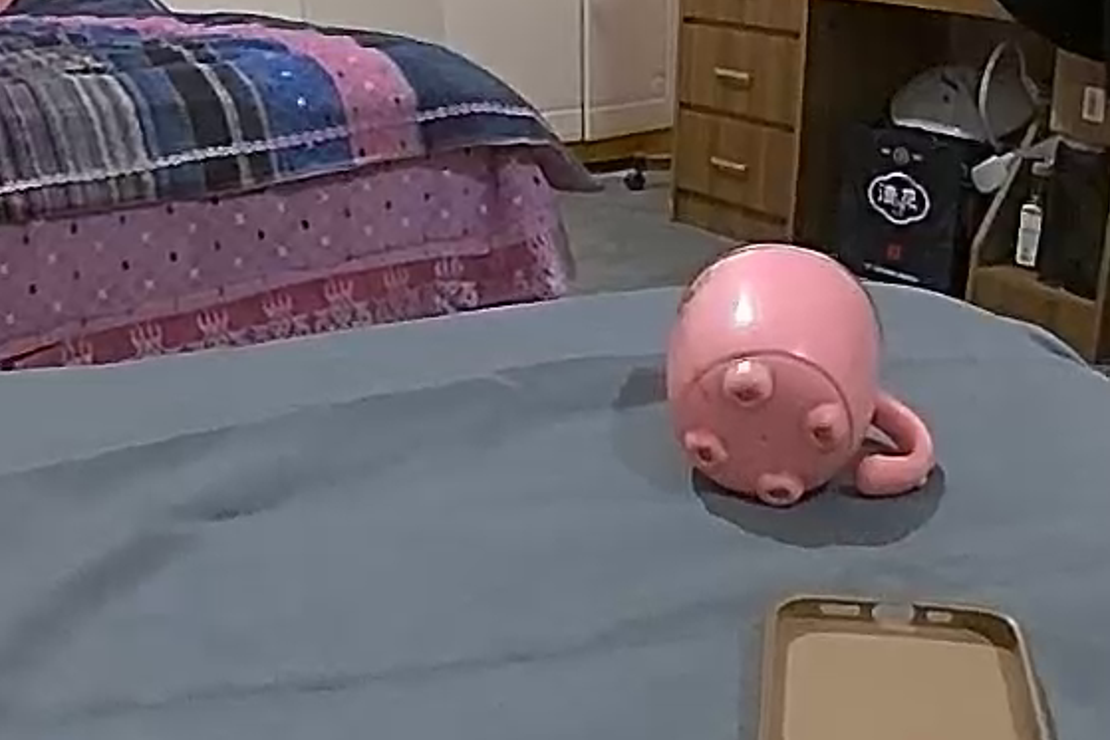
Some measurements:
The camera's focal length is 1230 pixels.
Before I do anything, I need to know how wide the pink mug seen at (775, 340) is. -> 77 mm
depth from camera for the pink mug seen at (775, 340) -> 402 mm
